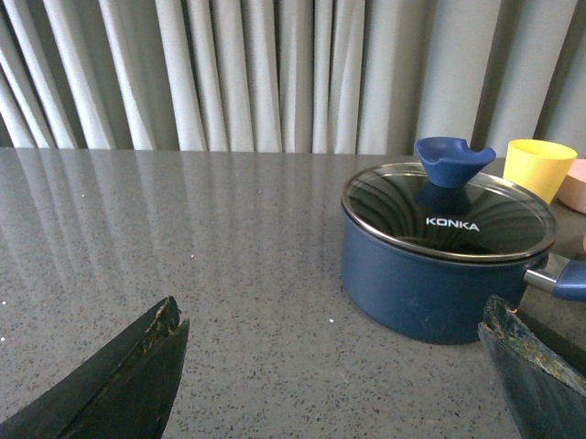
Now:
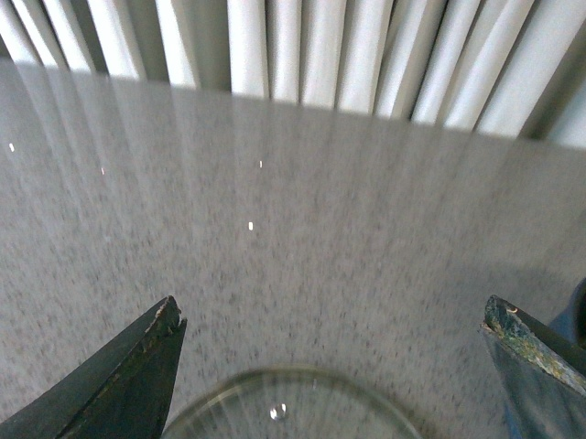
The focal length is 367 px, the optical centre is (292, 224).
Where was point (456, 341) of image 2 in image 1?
[315, 248]
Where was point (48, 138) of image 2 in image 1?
[44, 184]
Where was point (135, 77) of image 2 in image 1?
[107, 147]
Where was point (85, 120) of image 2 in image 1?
[71, 173]
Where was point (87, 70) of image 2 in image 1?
[71, 147]
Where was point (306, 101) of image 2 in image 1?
[233, 150]
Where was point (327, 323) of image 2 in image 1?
[232, 247]
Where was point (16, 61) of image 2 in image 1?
[16, 146]
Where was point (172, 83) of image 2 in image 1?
[135, 148]
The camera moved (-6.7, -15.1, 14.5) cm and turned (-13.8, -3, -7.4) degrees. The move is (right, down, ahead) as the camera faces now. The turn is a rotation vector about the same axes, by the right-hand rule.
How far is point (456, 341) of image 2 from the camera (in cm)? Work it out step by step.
Match in image 1: (315, 248)
Lens distortion: small
With the camera's turn undone = (315, 248) rotated by (13.8, 3, 7.4) degrees = (337, 163)
Disparity in y = 163 - 341 = -178 px
Pixels from centre = 163 - 224 = -61 px
Depth = (focal length * move down - pixels from centre * move ahead) / disparity = (367 * (-15.1) - (-61) * 14.5) / (-178) = (-5541.7 - (-884.5)) / (-178) = -4657.2 / (-178) = 26.2 cm
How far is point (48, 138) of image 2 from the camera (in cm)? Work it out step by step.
Match in image 1: (44, 184)
Lens distortion: small
With the camera's turn undone = (44, 184) rotated by (13.8, 3, 7.4) degrees = (69, 61)
Disparity in y = 61 - 138 = -77 px
Pixels from centre = 61 - 224 = -163 px
Depth = (focal length * move down - pixels from centre * move ahead) / disparity = (367 * (-15.1) - (-163) * 14.5) / (-77) = (-5541.7 - (-2363.5)) / (-77) = -3178.2 / (-77) = 41.3 cm
